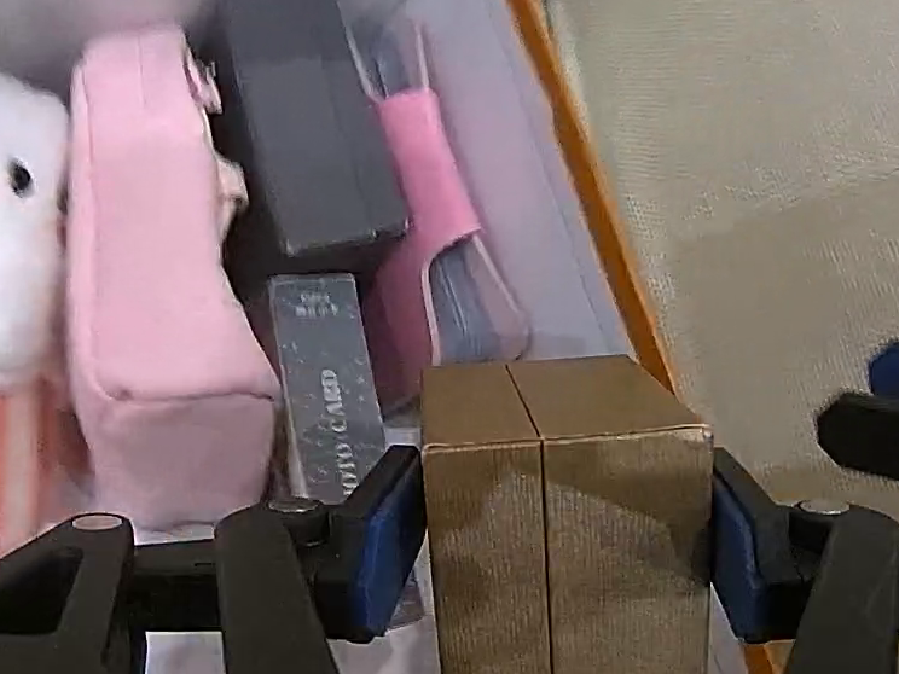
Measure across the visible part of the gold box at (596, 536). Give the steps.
Physical size ≈ 3.8 cm
Edges: (430, 540), (704, 534)
Size in the image = √((704 − 430)² + (540 − 534)²) = 274 px
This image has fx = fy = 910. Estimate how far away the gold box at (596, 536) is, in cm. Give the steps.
Depth = focal length × physical size ÷ size in the image = 910 × 3.8 ÷ 274 = 12.6 cm
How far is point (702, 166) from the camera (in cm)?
37.9
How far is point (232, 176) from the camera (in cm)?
18.0
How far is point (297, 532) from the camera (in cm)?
10.0
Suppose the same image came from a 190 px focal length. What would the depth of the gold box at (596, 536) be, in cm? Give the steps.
Depth = focal length × physical size ÷ size in the image = 190 × 3.8 ÷ 274 = 2.6 cm
